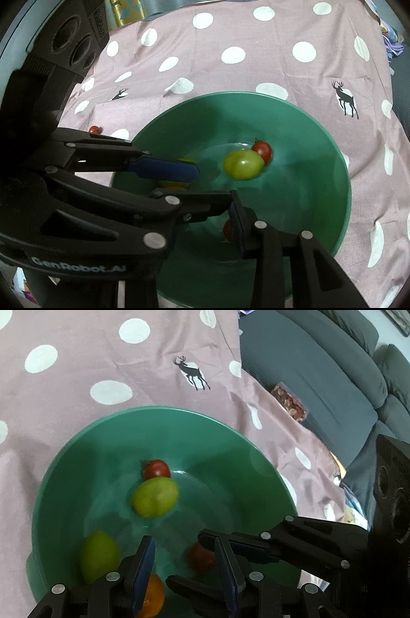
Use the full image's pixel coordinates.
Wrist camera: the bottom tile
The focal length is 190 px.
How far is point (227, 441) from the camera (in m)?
0.18
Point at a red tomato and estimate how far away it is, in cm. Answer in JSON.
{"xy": [157, 469], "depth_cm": 19.1}
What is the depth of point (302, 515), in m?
0.30
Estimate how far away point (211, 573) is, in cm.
17.7
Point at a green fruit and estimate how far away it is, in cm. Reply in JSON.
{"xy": [155, 496], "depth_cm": 16.8}
